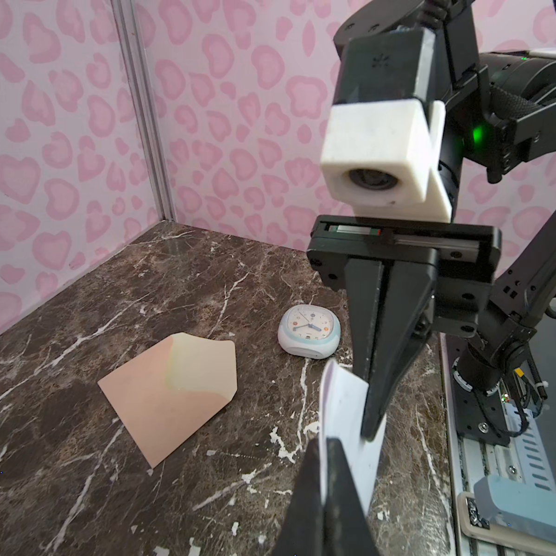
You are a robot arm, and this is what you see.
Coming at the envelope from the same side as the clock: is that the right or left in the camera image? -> right
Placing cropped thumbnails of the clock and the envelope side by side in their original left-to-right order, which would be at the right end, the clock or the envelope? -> the clock
